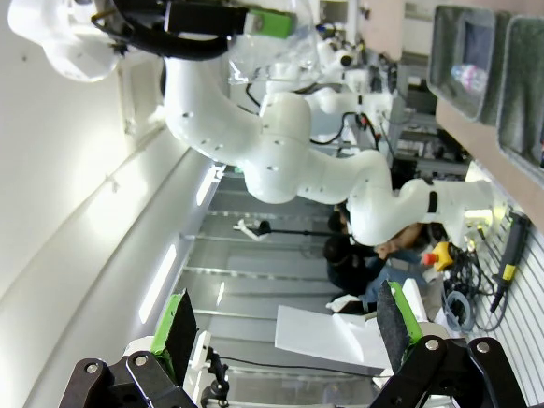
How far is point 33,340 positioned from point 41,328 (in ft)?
0.322

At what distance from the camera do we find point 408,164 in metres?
1.972

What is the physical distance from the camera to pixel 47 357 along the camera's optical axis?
158.0cm

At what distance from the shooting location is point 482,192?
0.800 meters

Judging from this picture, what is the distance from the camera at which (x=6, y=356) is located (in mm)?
1256

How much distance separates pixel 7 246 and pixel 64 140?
76.8cm

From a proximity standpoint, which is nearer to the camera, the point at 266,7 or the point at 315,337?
the point at 266,7

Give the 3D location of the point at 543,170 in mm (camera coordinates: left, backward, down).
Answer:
(-378, -367, -47)

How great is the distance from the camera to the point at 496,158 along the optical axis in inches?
22.76

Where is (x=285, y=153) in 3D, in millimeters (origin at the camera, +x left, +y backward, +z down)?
(-27, -667, -100)

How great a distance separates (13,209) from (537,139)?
2.014 m

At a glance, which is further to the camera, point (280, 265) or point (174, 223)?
point (280, 265)

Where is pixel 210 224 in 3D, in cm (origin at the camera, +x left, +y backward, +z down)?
(83.4, -462.2, 27.4)

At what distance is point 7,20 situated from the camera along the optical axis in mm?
1141

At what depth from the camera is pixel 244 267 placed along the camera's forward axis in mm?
4107

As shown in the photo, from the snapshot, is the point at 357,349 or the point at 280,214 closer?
the point at 357,349

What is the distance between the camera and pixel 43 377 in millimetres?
1527

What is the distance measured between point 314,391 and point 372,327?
2.267 meters

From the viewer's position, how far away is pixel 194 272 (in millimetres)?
3951

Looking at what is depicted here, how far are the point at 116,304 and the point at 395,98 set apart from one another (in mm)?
2494

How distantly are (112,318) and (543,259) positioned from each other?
274.2cm

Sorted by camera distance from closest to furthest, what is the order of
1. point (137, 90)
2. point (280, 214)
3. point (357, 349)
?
point (357, 349)
point (137, 90)
point (280, 214)

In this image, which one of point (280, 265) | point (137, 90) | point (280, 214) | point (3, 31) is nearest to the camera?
point (3, 31)
